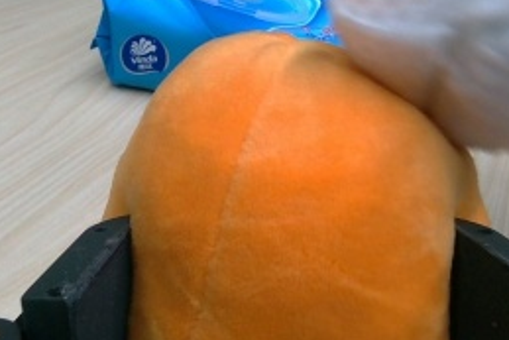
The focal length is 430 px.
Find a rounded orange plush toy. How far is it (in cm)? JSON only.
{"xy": [293, 264], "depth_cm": 7.3}
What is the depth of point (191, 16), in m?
0.292
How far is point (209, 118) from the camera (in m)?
0.080
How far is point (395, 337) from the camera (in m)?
0.075
